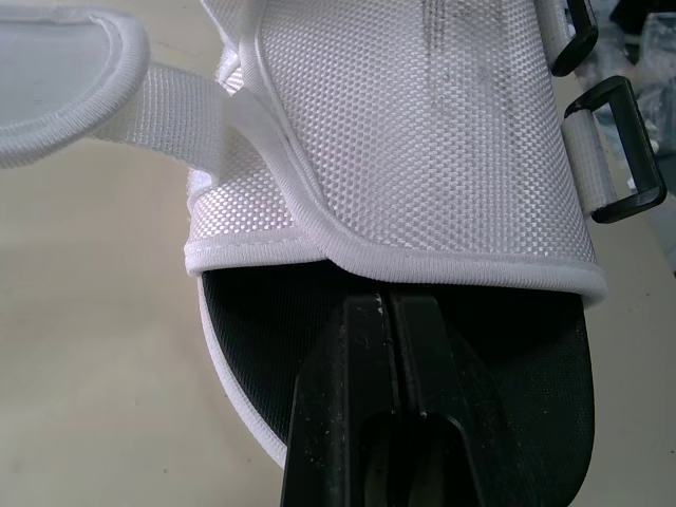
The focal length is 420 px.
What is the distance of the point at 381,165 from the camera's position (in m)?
0.090

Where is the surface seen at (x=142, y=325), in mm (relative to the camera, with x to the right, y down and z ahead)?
(-58, 21, 120)

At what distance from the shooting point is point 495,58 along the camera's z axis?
0.338ft

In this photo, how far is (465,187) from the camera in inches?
3.52

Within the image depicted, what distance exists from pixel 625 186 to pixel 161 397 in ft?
0.438

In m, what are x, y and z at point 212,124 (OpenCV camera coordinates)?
(-0.028, -0.029, 0.092)

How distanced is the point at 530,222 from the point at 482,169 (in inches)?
0.61

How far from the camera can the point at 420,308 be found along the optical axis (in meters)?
0.074

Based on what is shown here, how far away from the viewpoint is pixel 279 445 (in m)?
0.088

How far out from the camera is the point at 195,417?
11.0 centimetres

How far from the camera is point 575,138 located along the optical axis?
10.3 cm

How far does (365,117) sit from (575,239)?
0.179 ft

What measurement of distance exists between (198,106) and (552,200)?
3.20 inches

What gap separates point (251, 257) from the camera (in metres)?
0.089

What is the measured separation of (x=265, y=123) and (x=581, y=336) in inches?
3.60

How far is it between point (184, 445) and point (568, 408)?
94 mm

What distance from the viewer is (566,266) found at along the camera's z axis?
8.9cm

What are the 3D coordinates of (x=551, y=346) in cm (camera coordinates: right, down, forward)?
(5.1, 2.3, 9.9)
